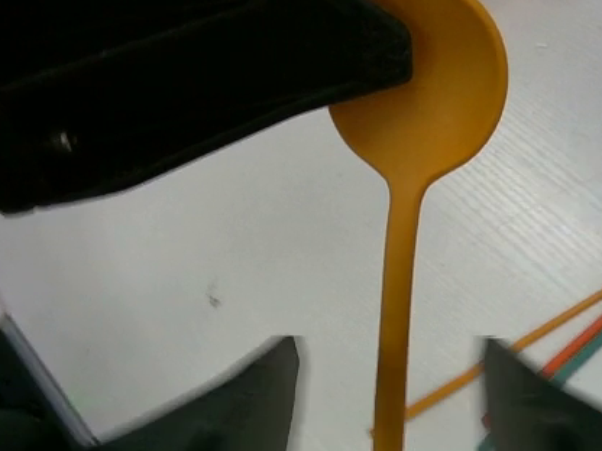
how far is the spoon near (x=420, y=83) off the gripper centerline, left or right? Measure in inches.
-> 0.3 in right
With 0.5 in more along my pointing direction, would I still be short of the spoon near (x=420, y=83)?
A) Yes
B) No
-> A) Yes
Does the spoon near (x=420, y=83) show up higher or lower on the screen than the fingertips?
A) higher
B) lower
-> A) higher
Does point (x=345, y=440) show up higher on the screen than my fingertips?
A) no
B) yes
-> A) no
